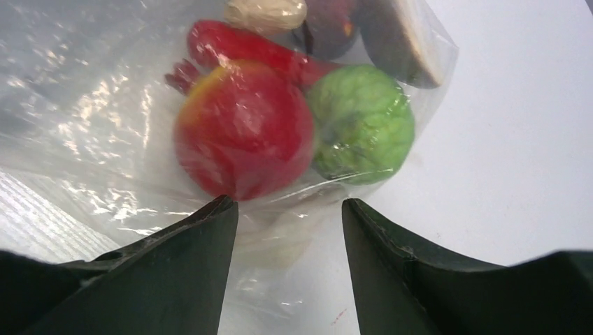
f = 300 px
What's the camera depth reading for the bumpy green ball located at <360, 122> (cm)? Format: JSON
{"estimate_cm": 17.1}
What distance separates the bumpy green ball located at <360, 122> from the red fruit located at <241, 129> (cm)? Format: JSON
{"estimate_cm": 7.1}
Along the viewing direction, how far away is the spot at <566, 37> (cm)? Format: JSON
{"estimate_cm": 36.1}
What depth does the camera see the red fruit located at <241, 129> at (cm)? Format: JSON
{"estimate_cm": 13.6}
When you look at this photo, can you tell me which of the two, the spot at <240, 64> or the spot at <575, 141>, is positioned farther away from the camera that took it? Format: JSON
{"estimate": "spot at <575, 141>"}
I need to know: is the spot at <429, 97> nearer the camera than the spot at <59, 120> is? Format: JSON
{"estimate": false}
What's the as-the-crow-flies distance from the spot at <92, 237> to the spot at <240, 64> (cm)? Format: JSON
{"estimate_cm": 12.6}
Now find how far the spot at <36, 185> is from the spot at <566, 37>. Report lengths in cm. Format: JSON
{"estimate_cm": 53.5}
